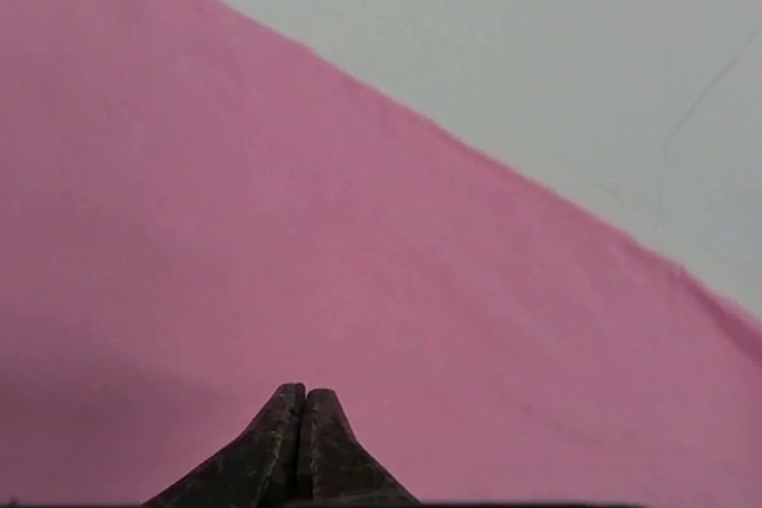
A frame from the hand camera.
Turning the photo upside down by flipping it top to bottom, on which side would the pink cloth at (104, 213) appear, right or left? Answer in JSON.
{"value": "left"}

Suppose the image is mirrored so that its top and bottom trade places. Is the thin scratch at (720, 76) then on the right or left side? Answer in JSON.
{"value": "right"}

